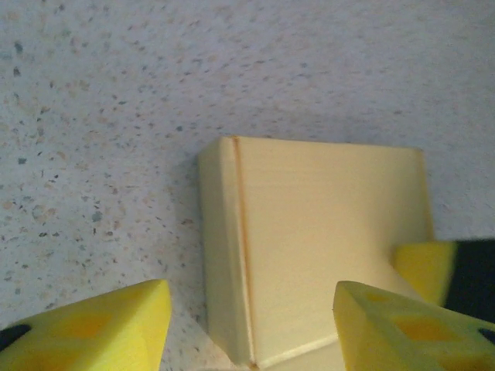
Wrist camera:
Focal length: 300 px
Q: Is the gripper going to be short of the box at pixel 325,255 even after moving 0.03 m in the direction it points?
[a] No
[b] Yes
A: [b]
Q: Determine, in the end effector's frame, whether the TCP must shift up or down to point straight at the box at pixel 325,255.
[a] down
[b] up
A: [a]
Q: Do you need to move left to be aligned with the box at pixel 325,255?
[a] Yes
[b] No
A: [b]
